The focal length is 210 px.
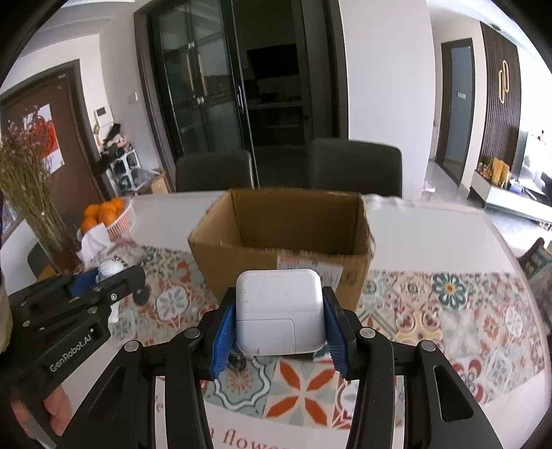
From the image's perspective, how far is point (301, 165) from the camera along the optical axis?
2649mm

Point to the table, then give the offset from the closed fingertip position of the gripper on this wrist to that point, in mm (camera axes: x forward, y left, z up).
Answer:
(431, 221), offset (354, -423, 83)

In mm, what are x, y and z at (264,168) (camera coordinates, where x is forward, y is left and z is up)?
(2678, 190, 902)

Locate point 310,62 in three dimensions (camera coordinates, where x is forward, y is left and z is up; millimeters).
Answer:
(1116, -224, 1242)

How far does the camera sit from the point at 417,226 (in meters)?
0.476

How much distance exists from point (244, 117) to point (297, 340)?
1623 mm

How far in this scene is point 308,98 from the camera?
4.374 feet

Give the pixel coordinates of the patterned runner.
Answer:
[448,311]

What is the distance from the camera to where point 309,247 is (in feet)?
1.361

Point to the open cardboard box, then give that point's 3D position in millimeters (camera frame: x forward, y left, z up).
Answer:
[286, 241], at (421, -14, -8)

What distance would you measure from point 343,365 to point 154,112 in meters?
2.030

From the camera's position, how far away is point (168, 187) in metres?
1.827

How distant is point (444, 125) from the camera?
228.5 centimetres

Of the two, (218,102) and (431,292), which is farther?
(218,102)

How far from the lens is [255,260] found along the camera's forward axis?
0.836 feet

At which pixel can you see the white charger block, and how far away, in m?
(280, 311), 0.097 m

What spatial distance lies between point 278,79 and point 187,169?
105.14 inches

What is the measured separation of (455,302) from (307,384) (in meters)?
0.317

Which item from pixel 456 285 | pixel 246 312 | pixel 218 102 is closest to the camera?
pixel 246 312

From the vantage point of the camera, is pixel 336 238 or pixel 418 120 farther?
pixel 418 120

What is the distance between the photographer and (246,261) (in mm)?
259
